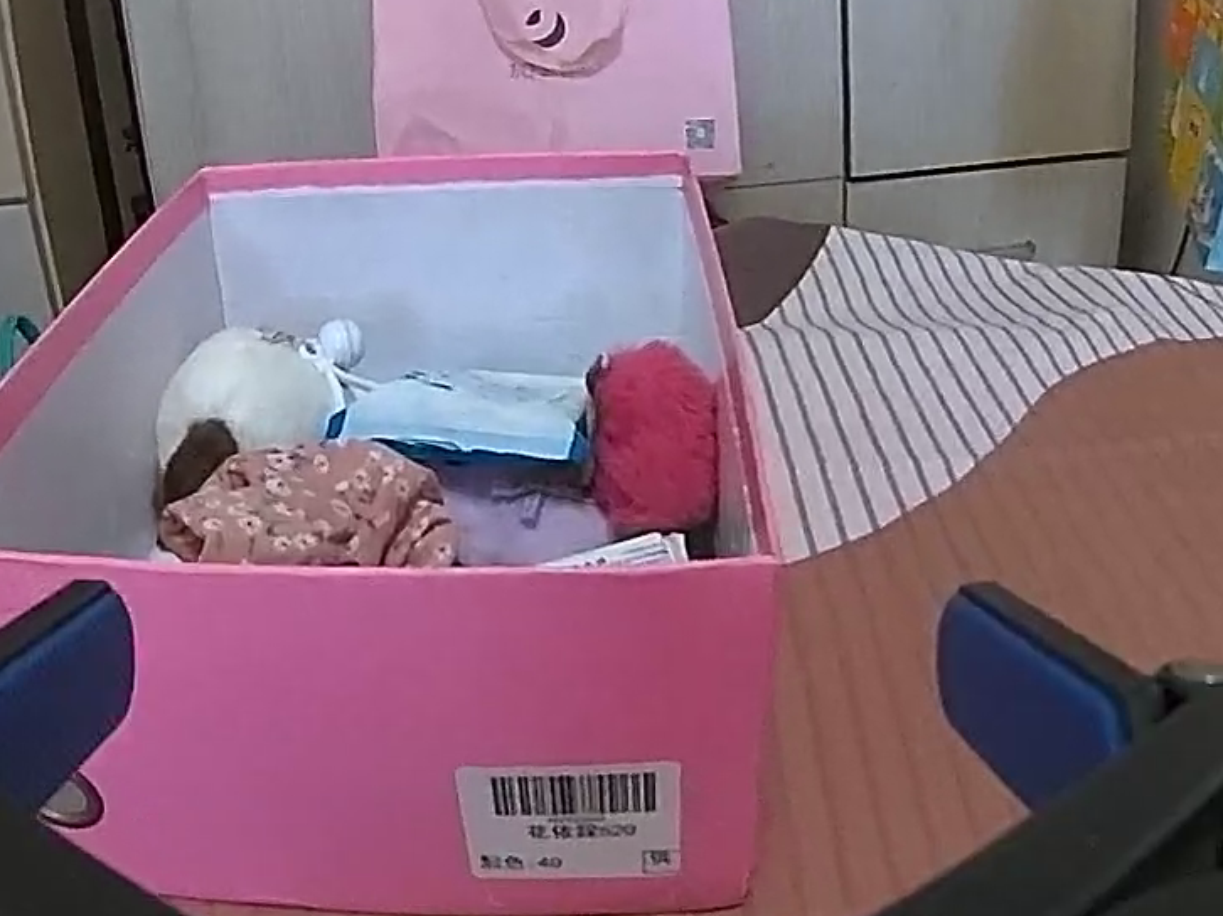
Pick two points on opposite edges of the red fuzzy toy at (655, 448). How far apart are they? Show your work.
Real size ~ 5.9 cm
Endpoints: (654, 340), (657, 532)
Size in the image = sqrt((657 - 654)**2 + (532 - 340)**2) = 192 px
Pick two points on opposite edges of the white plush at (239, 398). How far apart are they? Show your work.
Real size ~ 6.9 cm
Endpoints: (153, 437), (325, 360)
Size in the image = sqrt((325 - 153)**2 + (437 - 360)**2) = 188 px
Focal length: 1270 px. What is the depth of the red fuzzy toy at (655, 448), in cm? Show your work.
Depth = focal length * real size / size in the image = 1270 * 5.9 / 192 = 39.0 cm
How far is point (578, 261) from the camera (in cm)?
52.1
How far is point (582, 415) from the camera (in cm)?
40.1
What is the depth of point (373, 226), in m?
0.522
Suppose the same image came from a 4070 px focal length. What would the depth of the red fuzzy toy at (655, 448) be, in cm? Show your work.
Depth = focal length * real size / size in the image = 4070 * 5.9 / 192 = 125.1 cm
